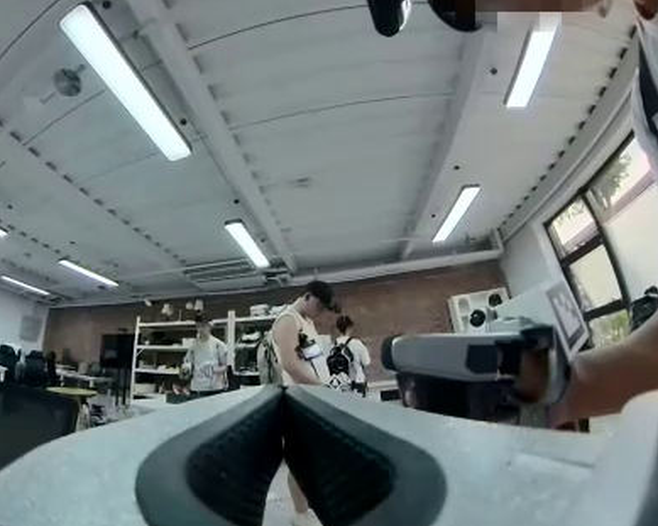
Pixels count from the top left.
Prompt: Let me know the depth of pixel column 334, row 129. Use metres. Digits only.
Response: 2.12

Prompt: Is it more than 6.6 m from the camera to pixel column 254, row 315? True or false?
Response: false

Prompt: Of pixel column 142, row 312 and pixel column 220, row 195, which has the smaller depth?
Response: pixel column 220, row 195

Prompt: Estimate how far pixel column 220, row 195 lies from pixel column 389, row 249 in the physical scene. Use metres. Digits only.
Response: 3.07

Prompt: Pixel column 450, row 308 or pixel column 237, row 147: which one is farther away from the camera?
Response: pixel column 450, row 308

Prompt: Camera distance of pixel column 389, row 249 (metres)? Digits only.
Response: 4.62

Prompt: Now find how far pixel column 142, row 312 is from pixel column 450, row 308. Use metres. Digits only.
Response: 5.92

